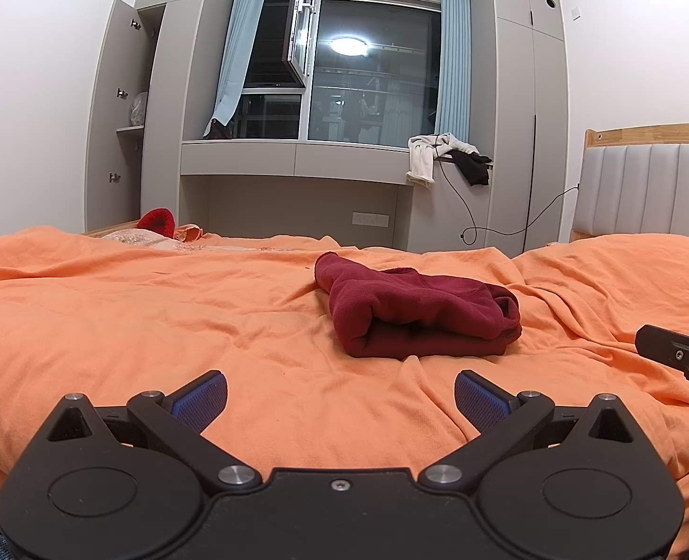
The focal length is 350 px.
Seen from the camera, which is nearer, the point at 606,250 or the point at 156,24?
the point at 606,250

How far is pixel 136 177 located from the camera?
216.2 centimetres

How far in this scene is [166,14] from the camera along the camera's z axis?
63.57 inches

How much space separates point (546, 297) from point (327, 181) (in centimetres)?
214.1

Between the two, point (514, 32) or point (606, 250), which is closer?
point (606, 250)

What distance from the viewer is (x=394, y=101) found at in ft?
8.663

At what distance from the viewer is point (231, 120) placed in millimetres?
2099

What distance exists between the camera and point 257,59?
2.338 metres

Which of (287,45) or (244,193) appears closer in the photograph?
(287,45)

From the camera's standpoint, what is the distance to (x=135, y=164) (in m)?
2.130

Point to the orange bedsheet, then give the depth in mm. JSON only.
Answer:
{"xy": [147, 312], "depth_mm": 395}

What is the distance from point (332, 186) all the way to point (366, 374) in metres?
2.316

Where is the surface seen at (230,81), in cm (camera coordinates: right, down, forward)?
(-79.3, -138.4, 209.7)

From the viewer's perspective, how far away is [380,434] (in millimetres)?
221

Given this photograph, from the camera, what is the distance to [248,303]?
1.609 ft

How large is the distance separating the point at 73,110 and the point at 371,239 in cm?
222.2

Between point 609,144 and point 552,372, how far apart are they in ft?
5.237

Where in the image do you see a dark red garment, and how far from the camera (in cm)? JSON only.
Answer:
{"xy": [417, 312], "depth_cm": 35.2}

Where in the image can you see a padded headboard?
(643, 189)

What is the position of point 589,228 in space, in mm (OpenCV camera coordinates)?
(1167, -254, 1380)
